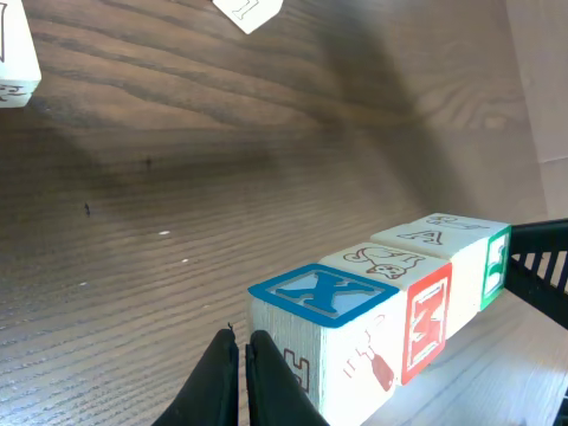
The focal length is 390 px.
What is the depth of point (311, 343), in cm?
8.3
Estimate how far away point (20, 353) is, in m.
0.14
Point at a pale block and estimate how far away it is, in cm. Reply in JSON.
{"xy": [329, 312], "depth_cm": 8.8}
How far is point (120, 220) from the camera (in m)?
0.17
